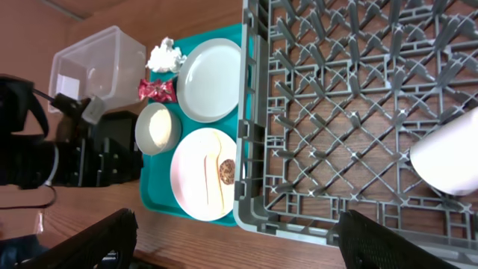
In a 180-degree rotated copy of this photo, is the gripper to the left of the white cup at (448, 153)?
no
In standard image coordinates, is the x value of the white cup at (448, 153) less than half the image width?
no
